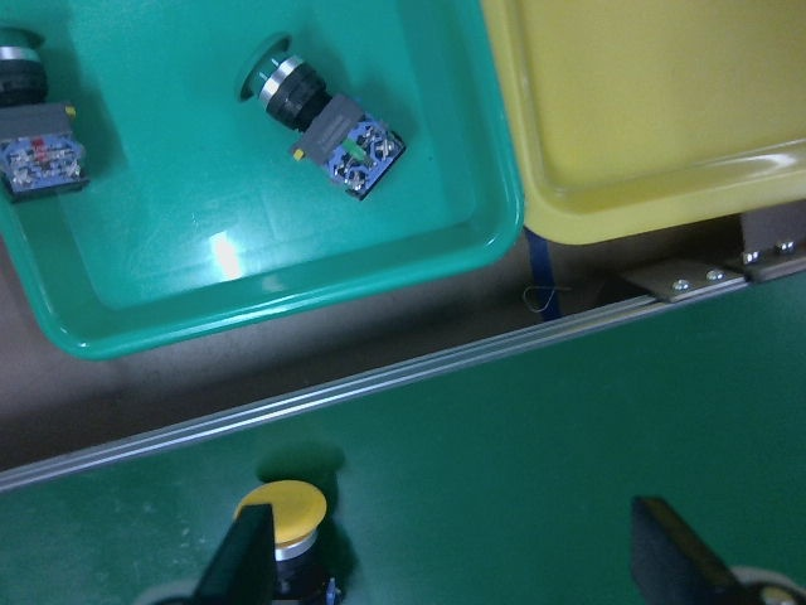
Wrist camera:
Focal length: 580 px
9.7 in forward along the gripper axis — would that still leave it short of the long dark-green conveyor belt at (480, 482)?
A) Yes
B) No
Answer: B
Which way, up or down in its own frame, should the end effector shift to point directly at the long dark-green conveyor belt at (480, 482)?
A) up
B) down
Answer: B
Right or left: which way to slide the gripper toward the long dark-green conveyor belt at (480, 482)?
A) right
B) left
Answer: A
